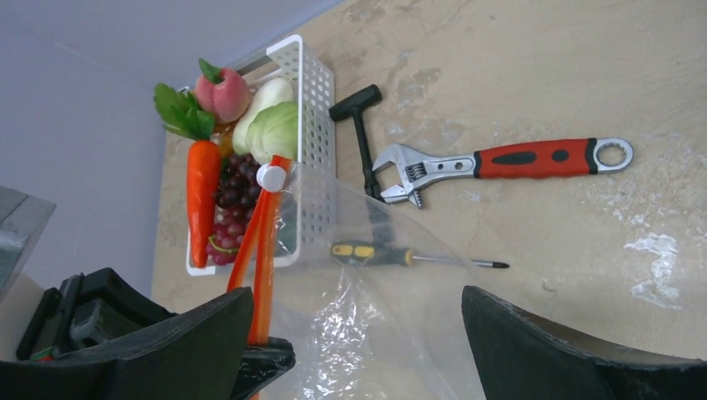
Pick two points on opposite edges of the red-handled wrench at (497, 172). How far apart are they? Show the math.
Real span ≈ 20.9 cm
Edges: (400, 176), (622, 169)
Apparent span = sqrt((622 - 400)^2 + (176 - 169)^2) = 222 px
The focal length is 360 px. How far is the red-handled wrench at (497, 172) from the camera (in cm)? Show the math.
Depth = focal length * real span / apparent span = 360 * 20.9 / 222 = 33.9 cm
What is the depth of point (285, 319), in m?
0.467
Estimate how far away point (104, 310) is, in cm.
16.3
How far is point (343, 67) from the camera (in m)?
0.524
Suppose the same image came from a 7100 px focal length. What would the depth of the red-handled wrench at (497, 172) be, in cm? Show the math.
Depth = focal length * real span / apparent span = 7100 * 20.9 / 222 = 668.4 cm
